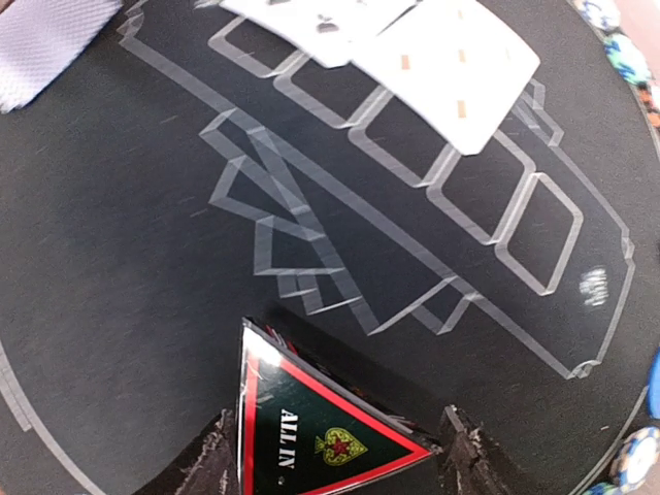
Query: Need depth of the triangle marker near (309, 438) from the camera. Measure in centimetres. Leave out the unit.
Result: 8.5
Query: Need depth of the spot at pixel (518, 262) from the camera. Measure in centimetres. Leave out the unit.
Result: 12.7
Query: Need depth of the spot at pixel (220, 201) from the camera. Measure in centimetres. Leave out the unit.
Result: 11.2
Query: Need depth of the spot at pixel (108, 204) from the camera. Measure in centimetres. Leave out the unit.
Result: 10.5
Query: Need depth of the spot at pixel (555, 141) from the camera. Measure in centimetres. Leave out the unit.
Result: 14.1
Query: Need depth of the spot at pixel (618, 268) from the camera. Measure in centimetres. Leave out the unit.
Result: 13.8
